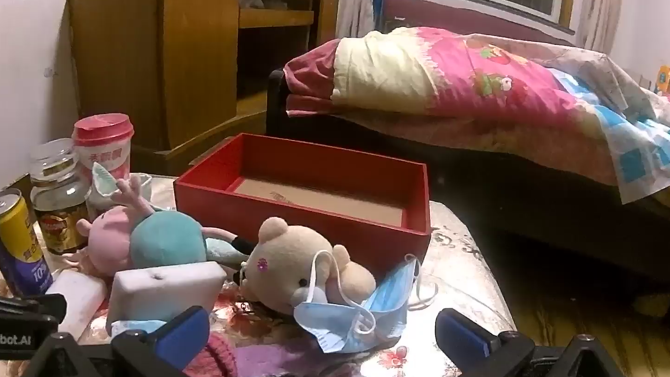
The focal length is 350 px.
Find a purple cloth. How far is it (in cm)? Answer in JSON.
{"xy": [296, 367], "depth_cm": 24.4}
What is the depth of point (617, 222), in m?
0.525
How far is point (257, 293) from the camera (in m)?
0.280
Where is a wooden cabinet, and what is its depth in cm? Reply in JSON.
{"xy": [171, 56], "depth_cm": 75.1}
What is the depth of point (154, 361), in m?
0.070
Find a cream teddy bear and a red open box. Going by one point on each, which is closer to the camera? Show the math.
Cream teddy bear: pixel (300, 270), depth: about 25.7 cm
Red open box: pixel (319, 196), depth: about 50.1 cm
Comparison: 25.7 < 50.1
Closer: cream teddy bear
